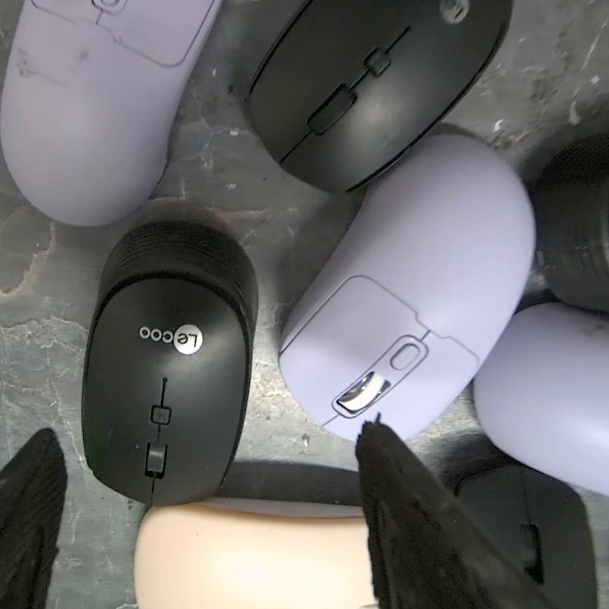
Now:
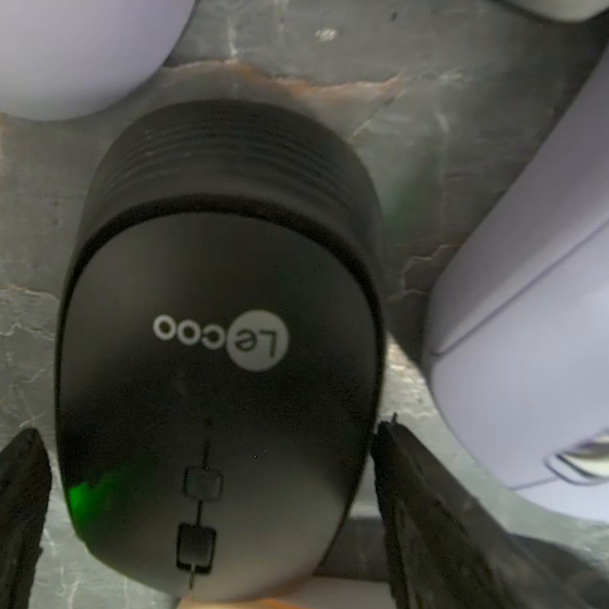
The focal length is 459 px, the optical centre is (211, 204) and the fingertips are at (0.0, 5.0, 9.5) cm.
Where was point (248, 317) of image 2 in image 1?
[184, 327]
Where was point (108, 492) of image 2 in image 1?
[109, 427]
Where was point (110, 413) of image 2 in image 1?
[113, 380]
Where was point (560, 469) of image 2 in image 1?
[339, 409]
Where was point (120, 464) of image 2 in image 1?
[116, 409]
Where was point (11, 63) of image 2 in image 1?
[68, 195]
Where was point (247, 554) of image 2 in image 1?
[183, 469]
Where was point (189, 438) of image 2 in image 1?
[154, 390]
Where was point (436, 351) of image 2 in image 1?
[281, 350]
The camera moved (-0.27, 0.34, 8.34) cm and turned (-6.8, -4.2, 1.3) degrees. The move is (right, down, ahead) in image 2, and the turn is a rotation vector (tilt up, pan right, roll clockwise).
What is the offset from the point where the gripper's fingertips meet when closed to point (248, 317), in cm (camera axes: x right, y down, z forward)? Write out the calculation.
Same point in image 1: (184, 327)
Lens distortion: small, but non-square pixels can throw off triangulation
Estimated depth ≈ 7.0 cm
Right of the camera = (x - centre x) * depth / focal length = (248 - 211) * 7.0 / 459 = 0.6 cm
Down from the camera = (y - centre y) * depth / focal length = (317 - 204) * 7.0 / 459 = 1.7 cm
Offset = (right, down, depth) - fingertips = (0.6, 1.7, 7.0) - (0.0, 5.0, 9.5) = (0.6, -3.3, -2.5) cm
Between the fingers? no
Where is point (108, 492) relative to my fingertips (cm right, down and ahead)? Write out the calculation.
Same point in image 1: (109, 427)
Lens distortion: small
Without the rotation = (109, 427) rotated by (6.8, 4.2, -1.3) degrees = (152, 362)
Parallax in y = 362 - 492 = -130 px
Pixels from centre = 362 - 204 = 158 px
Depth = (focal length * move down - pixels from centre * move ahead) / parallax = (459 * 0.34 - 158 * 8.34) / (-130) = (156.06 - 1317.72) / (-130) = -1161.66 / (-130) = 8.9 cm
Right of the camera ≈ -2.0 cm
Down from the camera ≈ 5.3 cm
Offset = (right, down, depth) - fingertips = (-2.0, 5.3, 8.9) - (0.0, 5.0, 9.5) = (-2.0, 0.3, -0.6) cm
Between the fingers? maybe
